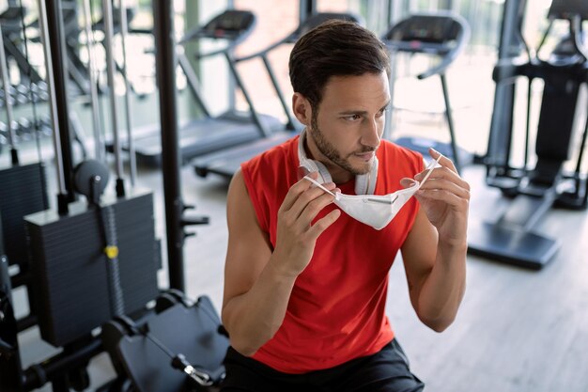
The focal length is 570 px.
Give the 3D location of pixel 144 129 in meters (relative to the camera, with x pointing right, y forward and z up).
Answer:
(-1.56, 5.91, 0.70)

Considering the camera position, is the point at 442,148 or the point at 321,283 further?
the point at 442,148

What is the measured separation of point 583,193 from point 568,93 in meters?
0.96

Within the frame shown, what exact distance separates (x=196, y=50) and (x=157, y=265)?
4473 millimetres

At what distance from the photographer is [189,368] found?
71.1 inches

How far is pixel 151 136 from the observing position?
5.28 metres

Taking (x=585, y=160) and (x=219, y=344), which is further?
(x=585, y=160)

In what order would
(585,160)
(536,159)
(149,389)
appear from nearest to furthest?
(149,389) → (536,159) → (585,160)

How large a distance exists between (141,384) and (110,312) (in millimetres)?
365

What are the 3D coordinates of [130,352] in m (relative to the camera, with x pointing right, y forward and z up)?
(-0.54, 1.88, -0.52)

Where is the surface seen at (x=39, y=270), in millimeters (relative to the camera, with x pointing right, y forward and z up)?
(-829, 1850, -242)

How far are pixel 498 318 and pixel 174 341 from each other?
5.14 ft

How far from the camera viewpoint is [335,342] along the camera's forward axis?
4.63 ft

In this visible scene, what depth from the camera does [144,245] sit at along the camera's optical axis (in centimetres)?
216

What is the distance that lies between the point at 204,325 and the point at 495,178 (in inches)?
108

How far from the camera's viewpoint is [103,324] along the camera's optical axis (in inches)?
77.6

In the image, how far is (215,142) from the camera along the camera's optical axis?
5137 millimetres

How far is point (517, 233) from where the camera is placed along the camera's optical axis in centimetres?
352

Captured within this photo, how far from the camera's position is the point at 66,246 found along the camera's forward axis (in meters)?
1.89

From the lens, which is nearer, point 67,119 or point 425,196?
point 425,196

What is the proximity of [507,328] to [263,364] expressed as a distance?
1.59 metres

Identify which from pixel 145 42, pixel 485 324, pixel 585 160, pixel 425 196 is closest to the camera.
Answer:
pixel 425 196

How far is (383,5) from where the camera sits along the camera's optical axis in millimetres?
5430
